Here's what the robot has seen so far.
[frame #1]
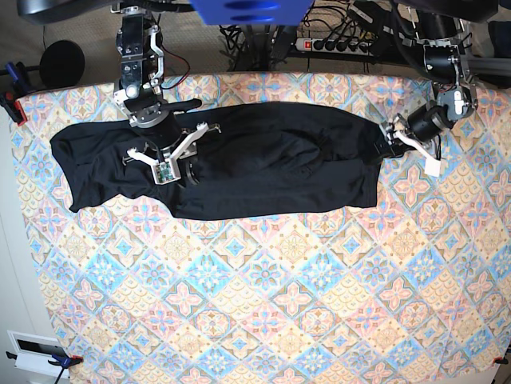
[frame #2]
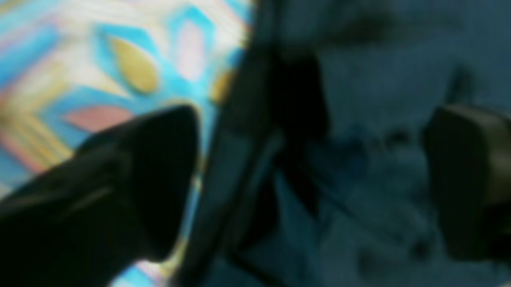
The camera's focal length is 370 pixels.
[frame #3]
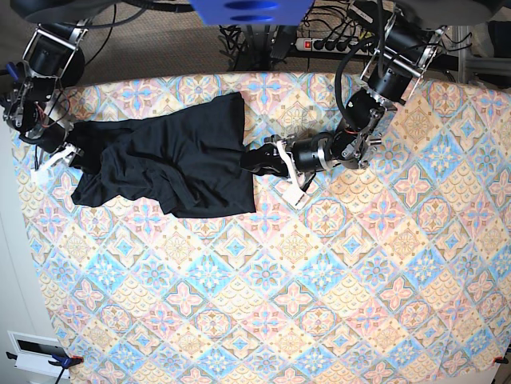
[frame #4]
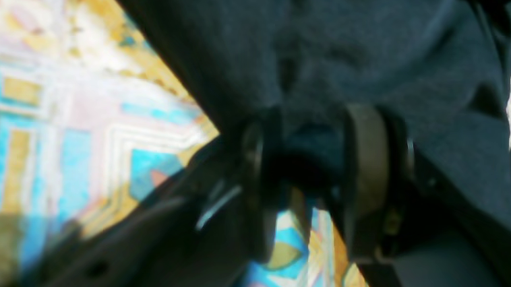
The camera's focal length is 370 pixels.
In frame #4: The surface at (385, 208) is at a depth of 8.5 centimeters.
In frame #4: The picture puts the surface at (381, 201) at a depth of 8.5 centimeters.
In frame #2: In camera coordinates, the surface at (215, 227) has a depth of 12.4 centimeters.
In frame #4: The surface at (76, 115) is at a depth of 9.4 centimeters.
